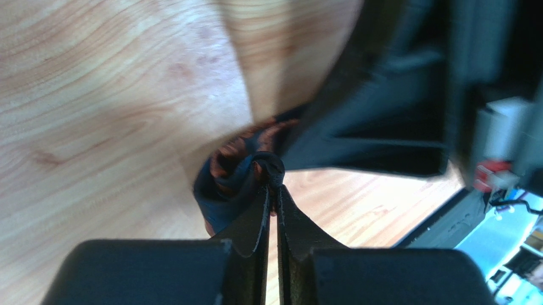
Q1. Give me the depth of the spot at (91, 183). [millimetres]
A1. The spot at (91, 183) sits about 116 millimetres away.

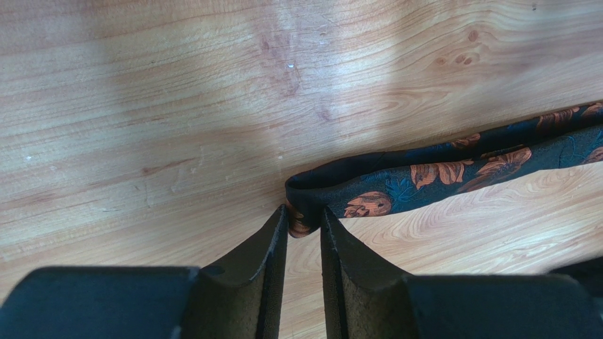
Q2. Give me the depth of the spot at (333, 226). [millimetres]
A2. The spot at (333, 226) sits about 113 millimetres away.

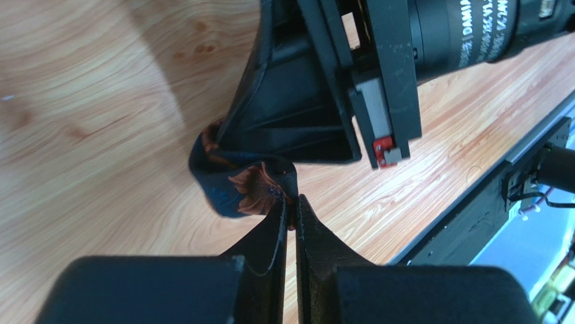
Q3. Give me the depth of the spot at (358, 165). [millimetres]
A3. The spot at (358, 165) sits about 259 millimetres away.

